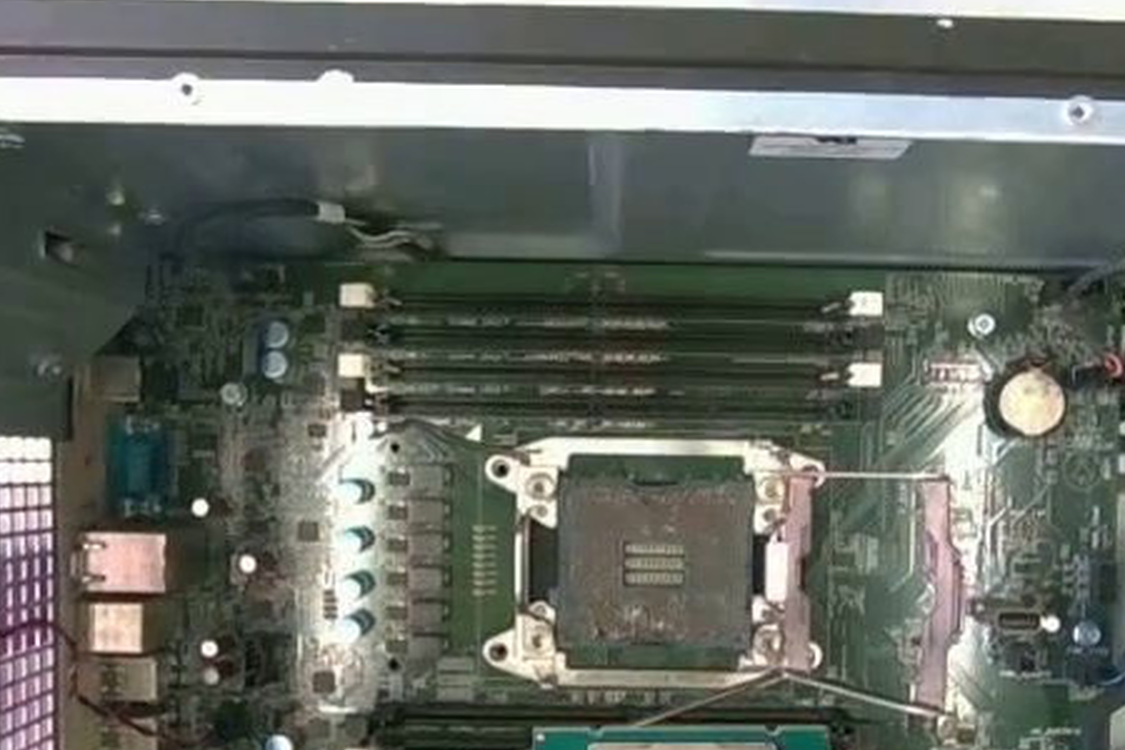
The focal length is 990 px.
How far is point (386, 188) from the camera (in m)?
0.23
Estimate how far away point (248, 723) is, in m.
0.30
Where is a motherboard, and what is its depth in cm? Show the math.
Pixel: (461, 508)
Endpoints: (83, 601), (1108, 614)
Size in pixels = √((1108 - 83)² + (614 - 601)²) = 1025 px
True size ≈ 30.5 cm
Depth = focal length · true size / size in pixels = 990 · 30.5 / 1025 = 29.5 cm
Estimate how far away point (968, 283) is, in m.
0.30
